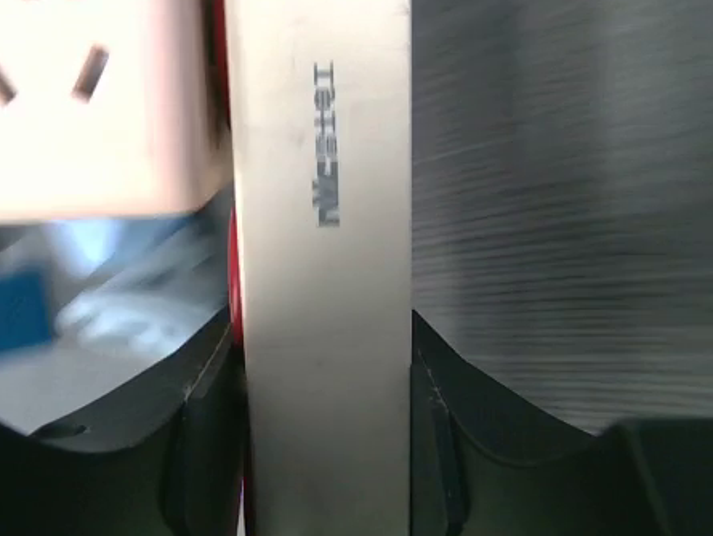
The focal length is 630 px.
Can you measure the strip at (326, 182) to point (483, 95), in cm? Digits only.
=> 6.2
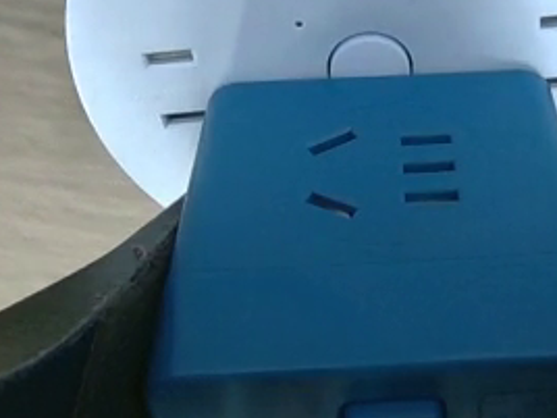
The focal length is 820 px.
Can you measure point (40, 377) to the blue cube plug at (383, 256), in cm? Digits only.
=> 4.5
